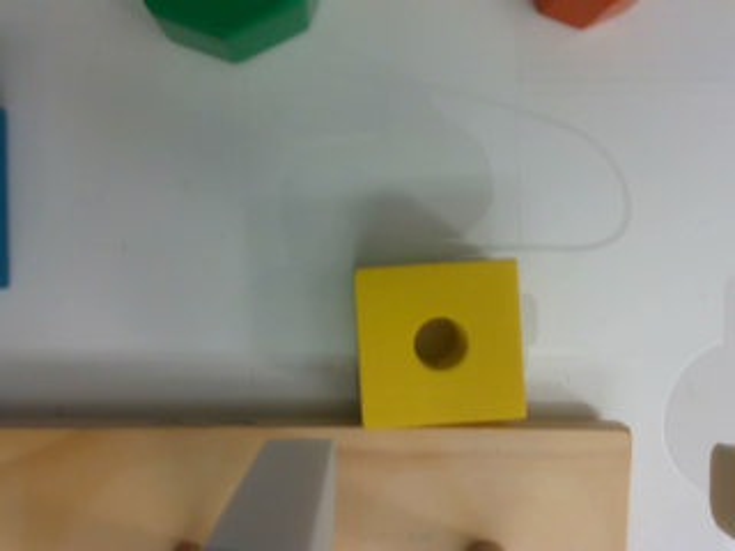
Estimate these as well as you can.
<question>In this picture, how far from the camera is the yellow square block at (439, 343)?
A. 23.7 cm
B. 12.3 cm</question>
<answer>A.</answer>
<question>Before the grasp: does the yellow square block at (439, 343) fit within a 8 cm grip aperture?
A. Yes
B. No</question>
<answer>A.</answer>
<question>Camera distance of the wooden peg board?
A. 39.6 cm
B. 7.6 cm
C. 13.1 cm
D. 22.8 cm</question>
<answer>D.</answer>
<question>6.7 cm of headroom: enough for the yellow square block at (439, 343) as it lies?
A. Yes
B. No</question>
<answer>A.</answer>
